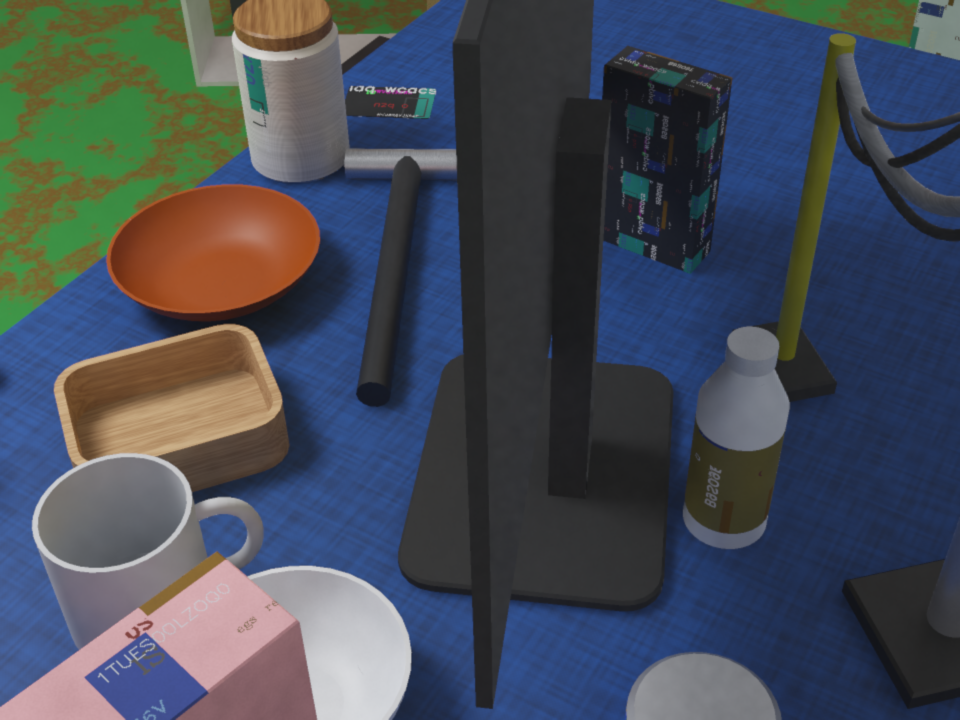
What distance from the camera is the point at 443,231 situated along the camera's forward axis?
1.10m

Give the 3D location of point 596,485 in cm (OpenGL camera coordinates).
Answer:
(7.8, -8.4, -87.2)

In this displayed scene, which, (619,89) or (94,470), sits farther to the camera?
(619,89)

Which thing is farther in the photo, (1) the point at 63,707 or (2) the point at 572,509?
(2) the point at 572,509

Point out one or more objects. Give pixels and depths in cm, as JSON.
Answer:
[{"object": "tray", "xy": [179, 406], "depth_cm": 94.6}, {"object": "hammer", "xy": [392, 253], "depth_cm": 104.0}]

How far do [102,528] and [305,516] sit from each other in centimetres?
13.2

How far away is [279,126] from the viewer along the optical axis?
3.651 feet

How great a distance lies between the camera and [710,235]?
3.475 ft

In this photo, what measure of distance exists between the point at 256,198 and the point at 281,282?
9.1 cm

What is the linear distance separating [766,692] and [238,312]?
481 millimetres

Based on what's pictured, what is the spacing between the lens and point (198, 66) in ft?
9.47

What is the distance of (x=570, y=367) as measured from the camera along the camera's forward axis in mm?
787

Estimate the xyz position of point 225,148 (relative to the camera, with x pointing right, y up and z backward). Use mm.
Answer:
(-533, 443, -2725)

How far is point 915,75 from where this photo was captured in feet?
4.19

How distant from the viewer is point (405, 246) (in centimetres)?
105.3

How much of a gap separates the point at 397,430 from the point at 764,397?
0.918 ft

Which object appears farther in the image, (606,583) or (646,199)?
(646,199)

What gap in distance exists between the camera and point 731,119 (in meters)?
1.23
